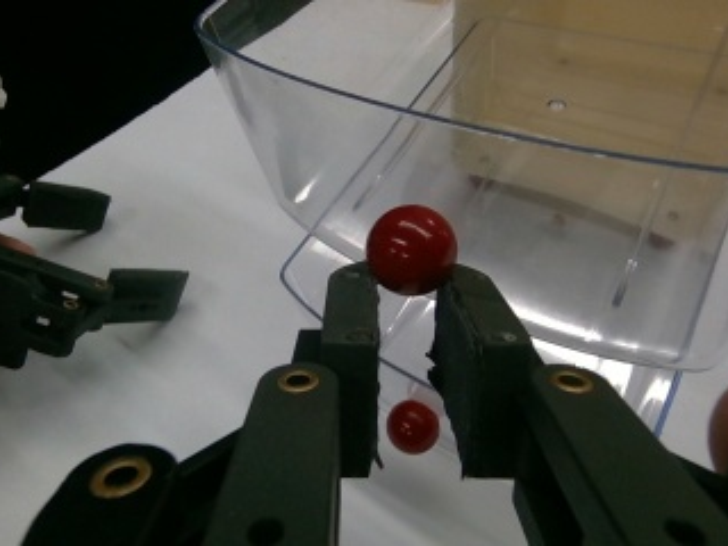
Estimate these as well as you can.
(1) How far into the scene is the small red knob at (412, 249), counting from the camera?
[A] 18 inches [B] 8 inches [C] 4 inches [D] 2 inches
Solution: [C]
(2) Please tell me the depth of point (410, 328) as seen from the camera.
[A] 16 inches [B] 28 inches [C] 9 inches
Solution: [C]
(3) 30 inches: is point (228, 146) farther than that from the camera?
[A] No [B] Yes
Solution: [A]
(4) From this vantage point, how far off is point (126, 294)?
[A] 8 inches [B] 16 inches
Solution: [A]
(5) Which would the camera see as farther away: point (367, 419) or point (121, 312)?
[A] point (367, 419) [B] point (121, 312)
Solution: [B]
